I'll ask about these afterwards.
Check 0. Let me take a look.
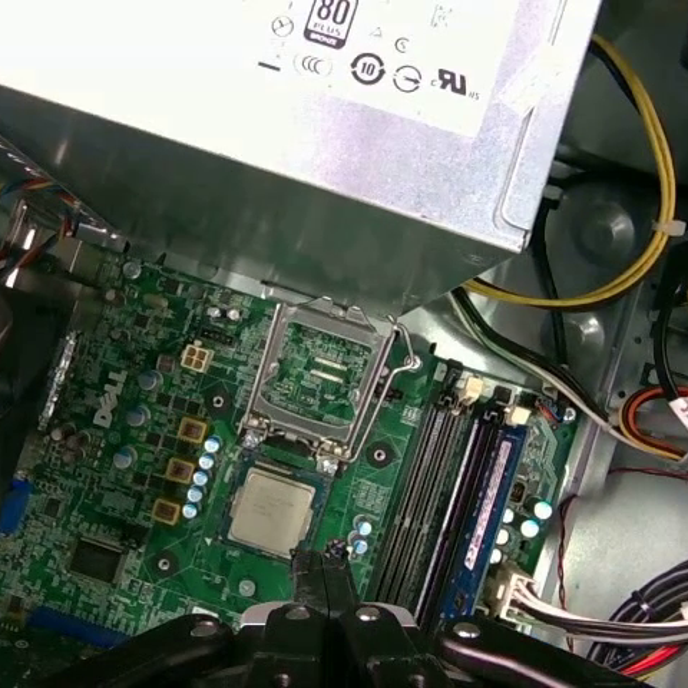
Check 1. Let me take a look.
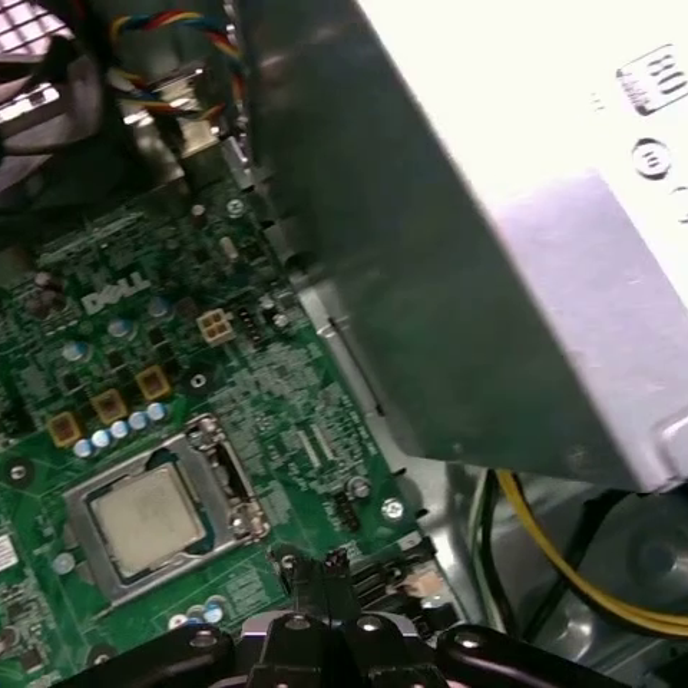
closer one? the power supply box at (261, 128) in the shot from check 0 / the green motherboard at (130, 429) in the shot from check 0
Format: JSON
{"result": "power supply box"}
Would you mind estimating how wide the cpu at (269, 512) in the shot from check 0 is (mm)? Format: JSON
{"result_mm": 34}
